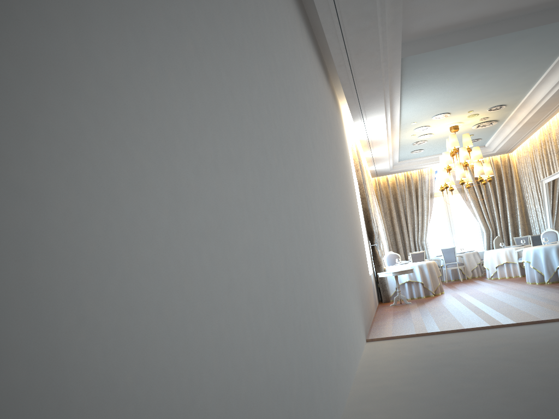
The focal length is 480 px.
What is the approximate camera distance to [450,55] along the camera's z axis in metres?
8.22

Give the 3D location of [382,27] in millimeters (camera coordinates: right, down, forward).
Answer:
(1355, -2405, 6377)

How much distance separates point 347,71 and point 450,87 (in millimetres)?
3375

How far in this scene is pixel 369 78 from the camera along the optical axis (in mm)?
7992

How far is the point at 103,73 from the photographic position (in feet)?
3.97

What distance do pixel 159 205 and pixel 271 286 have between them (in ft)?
3.75

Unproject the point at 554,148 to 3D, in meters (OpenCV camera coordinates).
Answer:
(7.48, -1.66, 13.18)

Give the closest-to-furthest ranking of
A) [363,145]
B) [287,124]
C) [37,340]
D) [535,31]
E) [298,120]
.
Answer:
[37,340]
[287,124]
[298,120]
[535,31]
[363,145]

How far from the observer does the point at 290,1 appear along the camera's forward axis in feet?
16.6

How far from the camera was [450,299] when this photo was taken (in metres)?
10.5

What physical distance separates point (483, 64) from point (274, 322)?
8.13 metres

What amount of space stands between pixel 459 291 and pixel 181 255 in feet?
38.2

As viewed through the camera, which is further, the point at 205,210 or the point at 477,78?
the point at 477,78

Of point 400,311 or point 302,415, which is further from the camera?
point 400,311

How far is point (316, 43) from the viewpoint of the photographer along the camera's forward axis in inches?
289

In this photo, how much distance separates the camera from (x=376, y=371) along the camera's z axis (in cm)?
511

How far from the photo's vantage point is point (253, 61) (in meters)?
2.89

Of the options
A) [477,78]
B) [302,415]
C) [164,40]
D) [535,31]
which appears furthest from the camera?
[477,78]

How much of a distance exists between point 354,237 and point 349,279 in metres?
2.09

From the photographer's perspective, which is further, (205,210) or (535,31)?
(535,31)

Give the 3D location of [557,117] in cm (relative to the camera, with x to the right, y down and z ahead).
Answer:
(726, -242, 1266)

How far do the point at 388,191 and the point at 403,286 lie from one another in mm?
6733

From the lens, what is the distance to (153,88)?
148 centimetres
